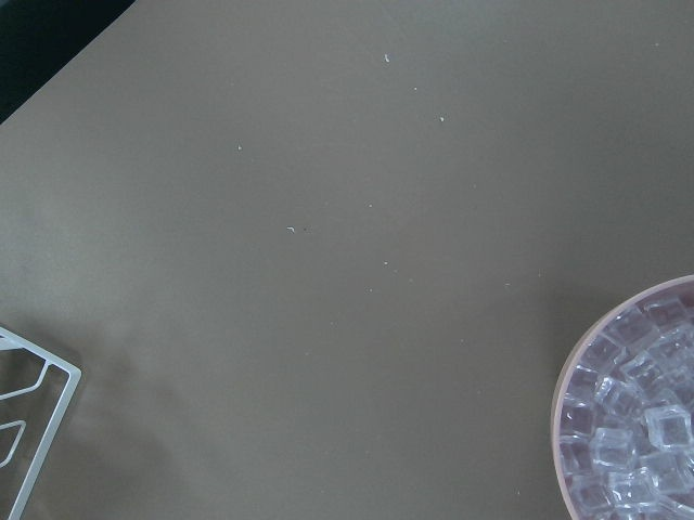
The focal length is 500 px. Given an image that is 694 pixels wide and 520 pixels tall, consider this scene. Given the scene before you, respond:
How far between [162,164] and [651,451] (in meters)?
0.435

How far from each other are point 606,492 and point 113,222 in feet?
1.430

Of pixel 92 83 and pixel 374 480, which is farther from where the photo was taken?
pixel 92 83

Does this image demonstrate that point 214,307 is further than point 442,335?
Yes

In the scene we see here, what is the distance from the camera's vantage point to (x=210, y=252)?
0.435 metres

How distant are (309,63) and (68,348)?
32.9 cm

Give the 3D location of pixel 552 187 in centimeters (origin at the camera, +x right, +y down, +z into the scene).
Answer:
(16.2, -5.9, 39.9)

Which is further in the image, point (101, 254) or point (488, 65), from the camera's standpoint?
point (101, 254)

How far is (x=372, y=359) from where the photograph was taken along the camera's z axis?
0.408m

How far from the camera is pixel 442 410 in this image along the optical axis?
397 millimetres

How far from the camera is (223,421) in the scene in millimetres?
422

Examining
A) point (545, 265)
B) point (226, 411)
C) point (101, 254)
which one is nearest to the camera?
point (545, 265)

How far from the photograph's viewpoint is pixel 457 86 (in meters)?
0.416

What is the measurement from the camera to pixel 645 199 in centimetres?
38.8

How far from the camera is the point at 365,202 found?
0.419 m

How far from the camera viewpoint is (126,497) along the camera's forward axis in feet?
1.405

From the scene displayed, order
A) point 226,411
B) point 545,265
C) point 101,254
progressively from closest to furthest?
point 545,265, point 226,411, point 101,254

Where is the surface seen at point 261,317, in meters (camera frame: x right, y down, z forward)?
(-0.072, 0.046, 0.424)

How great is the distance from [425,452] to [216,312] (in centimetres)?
20.6

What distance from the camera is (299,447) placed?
0.411 meters

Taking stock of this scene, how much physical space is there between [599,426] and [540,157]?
0.672 ft

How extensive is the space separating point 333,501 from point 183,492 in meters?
0.127

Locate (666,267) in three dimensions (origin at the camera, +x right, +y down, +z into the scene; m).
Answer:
(0.242, 0.003, 0.383)
